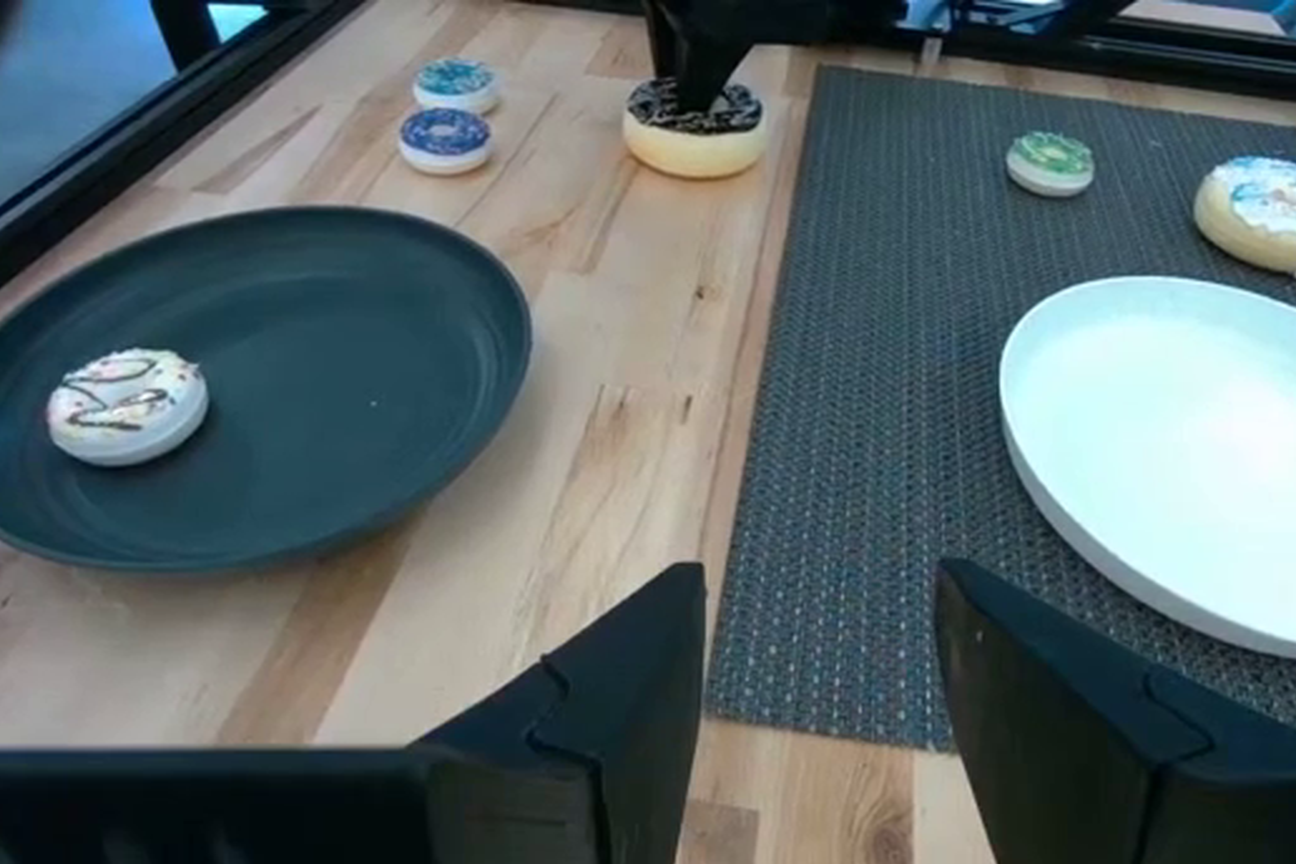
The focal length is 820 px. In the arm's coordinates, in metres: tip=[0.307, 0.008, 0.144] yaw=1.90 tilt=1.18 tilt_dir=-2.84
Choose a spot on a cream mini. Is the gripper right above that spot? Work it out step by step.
Cream mini: pixel (126, 408)
Where the gripper would land: below the image
Gap right in the image: about -0.217 m
Gap up in the image: about 0.147 m
Image right, in the arm's axes = (cos(yaw), sin(yaw)) = (cos(1.90), sin(1.90)) = (-0.323, 0.946)
Image up, in the arm's axes = (-sin(yaw), cos(yaw)) = (-0.946, -0.323)
Move = gap right * image right + gap up * image up = -0.217 * (-0.323, 0.946) + 0.147 * (-0.946, -0.323) = (-0.069, -0.253) m
Target = tip + move = (0.307, 0.008) + (-0.069, -0.253) = (0.238, -0.245) m
Distance to move = sqrt((-0.069)^2 + (-0.253)^2) = 0.262 m
Lined up (within 0.02 m)? 0.262 >= 0.02, so no
